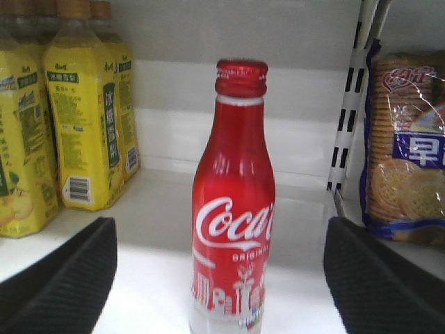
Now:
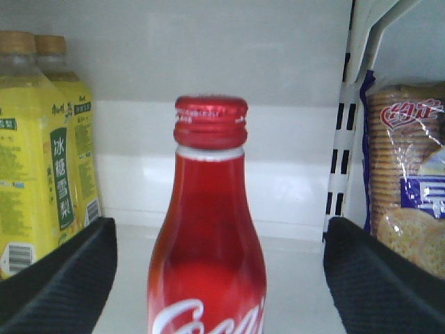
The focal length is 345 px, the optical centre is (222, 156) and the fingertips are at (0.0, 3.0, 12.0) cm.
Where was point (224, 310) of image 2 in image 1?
[246, 206]
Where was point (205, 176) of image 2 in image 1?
[236, 116]
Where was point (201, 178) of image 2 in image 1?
[233, 117]
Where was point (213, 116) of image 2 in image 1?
[243, 74]
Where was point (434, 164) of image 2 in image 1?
[424, 122]
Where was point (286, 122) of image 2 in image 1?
[301, 83]
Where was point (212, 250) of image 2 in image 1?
[239, 167]
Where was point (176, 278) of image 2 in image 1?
[214, 184]
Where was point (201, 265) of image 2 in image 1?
[231, 175]
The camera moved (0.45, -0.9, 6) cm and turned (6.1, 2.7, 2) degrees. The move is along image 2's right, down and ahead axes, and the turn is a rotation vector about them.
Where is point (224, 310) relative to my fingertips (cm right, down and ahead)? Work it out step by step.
Match in image 1: (246, 206)
Lens distortion: small
Corrected for the turn = (246, 206) rotated by (-6.1, -2.7, -2) degrees = (232, 243)
Shift in y = 243 - 310 = -67 px
Pixels from centre = 243 - 156 = 87 px
Depth = (focal length * move down - pixels from centre * move ahead) / shift = (345 * (-0.9) - 87 * 6) / (-67) = (-310.5 - 522) / (-67) = -832.5 / (-67) = 12.4 cm
Right of the camera = (x - centre x) * depth / focal length = (224 - 222) * 12.4 / 345 = 0.1 cm
Down from the camera = (y - centre y) * depth / focal length = (310 - 156) * 12.4 / 345 = 5.5 cm
From the fingertips = (right, down, depth) - fingertips = (0.1, 5.5, 12.4) - (0.0, 3.0, 12.0) = (0.1, 2.5, 0.4) cm
If I closed now, would that point be between the fingertips? no
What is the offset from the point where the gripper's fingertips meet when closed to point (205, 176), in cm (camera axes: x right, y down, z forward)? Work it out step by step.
Match in image 1: (236, 116)
Lens distortion: small
Corrected for the turn = (236, 116) rotated by (-6.1, -2.7, -2) degrees = (219, 153)
Shift in y = 153 - 176 = -23 px
Pixels from centre = 153 - 156 = -3 px
Depth = (focal length * move down - pixels from centre * move ahead) / shift = (345 * (-0.9) - (-3) * 6) / (-23) = (-310.5 - (-18)) / (-23) = -292.5 / (-23) = 12.7 cm
Right of the camera = (x - centre x) * depth / focal length = (205 - 222) * 12.7 / 345 = -0.6 cm
Down from the camera = (y - centre y) * depth / focal length = (176 - 156) * 12.7 / 345 = 0.7 cm
From the fingertips = (right, down, depth) - fingertips = (-0.6, 0.7, 12.7) - (0.0, 3.0, 12.0) = (-0.6, -2.3, 0.7) cm
If I closed now, would that point be between the fingertips? no
